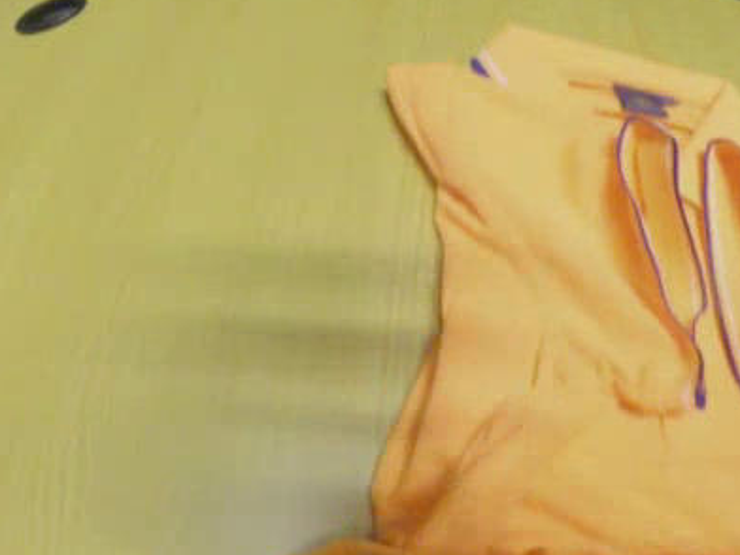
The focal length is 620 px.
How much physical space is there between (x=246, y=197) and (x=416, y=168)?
9.0 centimetres

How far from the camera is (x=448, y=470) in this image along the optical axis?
212 millimetres

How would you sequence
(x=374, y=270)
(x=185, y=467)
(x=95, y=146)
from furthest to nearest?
1. (x=95, y=146)
2. (x=374, y=270)
3. (x=185, y=467)

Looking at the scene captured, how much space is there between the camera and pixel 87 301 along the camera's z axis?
268 millimetres

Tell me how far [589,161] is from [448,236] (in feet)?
0.33

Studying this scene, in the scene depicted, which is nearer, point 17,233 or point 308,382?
point 308,382

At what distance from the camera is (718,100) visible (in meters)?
0.35

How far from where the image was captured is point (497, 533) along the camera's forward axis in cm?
19.8

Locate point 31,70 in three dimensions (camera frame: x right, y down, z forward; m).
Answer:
(-0.256, -0.187, 0.383)

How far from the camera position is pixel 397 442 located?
0.22 meters

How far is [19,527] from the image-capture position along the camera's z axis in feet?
0.67

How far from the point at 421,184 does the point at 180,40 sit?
8.94 inches

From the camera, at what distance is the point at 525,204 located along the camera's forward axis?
295 millimetres

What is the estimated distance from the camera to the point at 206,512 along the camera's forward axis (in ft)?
0.69

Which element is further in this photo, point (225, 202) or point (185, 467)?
point (225, 202)

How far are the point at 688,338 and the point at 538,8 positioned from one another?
1.015ft

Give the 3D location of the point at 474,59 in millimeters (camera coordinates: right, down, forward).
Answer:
(63, -161, 361)
